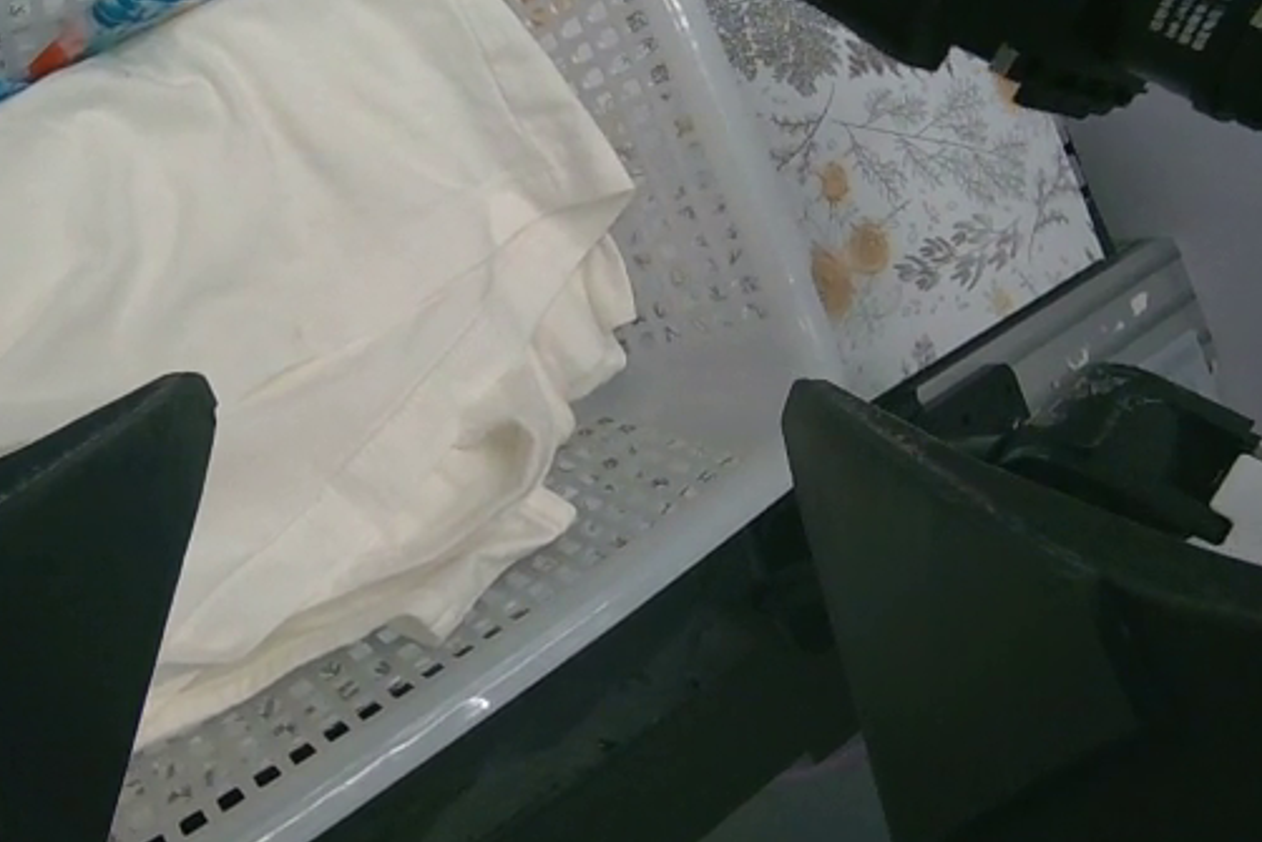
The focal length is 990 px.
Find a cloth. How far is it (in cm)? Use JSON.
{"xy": [333, 197], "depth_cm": 34.3}
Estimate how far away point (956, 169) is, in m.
0.556
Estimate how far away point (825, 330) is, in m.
0.352
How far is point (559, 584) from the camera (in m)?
0.307
